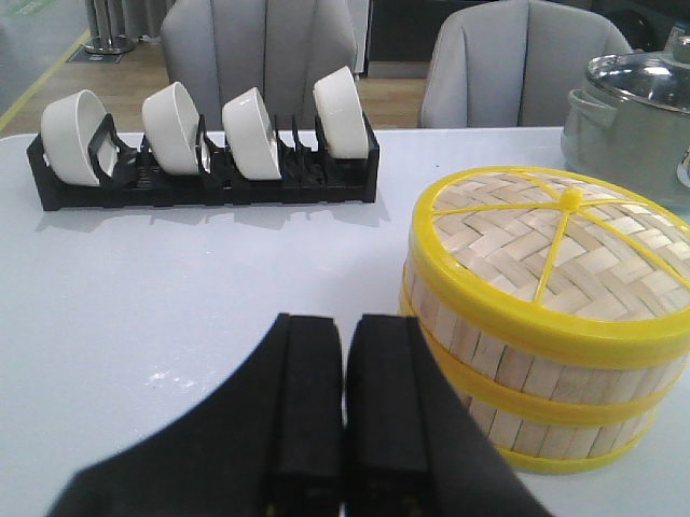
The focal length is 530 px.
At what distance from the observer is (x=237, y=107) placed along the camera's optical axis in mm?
634

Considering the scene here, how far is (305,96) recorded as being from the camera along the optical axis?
4.778 feet

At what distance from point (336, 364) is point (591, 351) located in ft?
0.892

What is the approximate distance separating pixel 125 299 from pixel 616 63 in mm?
722

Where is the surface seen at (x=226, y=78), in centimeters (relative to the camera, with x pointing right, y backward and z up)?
(-33.0, -147.1, 43.4)

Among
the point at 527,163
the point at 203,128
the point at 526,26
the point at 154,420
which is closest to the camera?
the point at 154,420

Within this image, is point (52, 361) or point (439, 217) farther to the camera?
point (52, 361)

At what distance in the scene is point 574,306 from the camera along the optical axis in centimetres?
32.8

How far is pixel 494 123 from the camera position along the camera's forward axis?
1085 millimetres

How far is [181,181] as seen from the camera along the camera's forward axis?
65.8cm

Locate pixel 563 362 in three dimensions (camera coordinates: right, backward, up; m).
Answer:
(0.134, -0.327, -0.079)

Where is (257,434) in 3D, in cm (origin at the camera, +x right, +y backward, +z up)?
(-1.2, -7.3, -2.8)

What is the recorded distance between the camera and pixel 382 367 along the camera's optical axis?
3.68 inches

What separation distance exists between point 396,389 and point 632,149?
70.1cm

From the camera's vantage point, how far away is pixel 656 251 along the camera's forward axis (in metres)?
0.362

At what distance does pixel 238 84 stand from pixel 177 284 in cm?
106.6

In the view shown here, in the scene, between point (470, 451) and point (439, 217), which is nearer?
point (470, 451)

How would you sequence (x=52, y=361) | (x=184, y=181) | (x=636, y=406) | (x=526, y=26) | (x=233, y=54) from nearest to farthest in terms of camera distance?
(x=636, y=406)
(x=52, y=361)
(x=184, y=181)
(x=526, y=26)
(x=233, y=54)

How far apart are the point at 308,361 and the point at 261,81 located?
149.3cm

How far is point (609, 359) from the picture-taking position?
1.051 feet

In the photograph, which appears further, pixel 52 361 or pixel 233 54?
pixel 233 54

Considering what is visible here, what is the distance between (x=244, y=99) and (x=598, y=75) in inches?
19.28

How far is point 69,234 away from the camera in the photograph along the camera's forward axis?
599 mm
